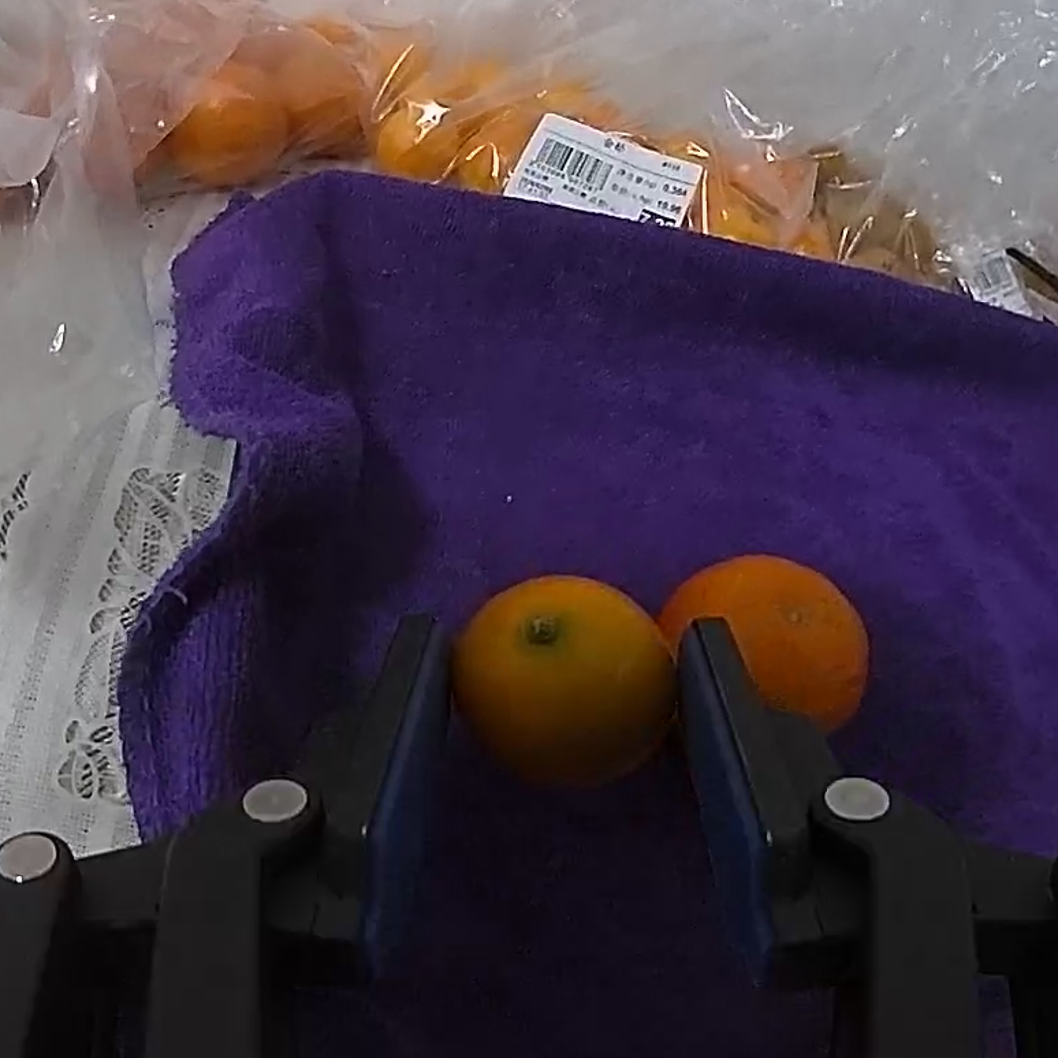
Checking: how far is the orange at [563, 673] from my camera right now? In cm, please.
11.3

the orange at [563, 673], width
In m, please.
0.030

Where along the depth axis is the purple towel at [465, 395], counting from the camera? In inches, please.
7.9

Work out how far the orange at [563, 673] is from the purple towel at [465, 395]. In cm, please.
10.0

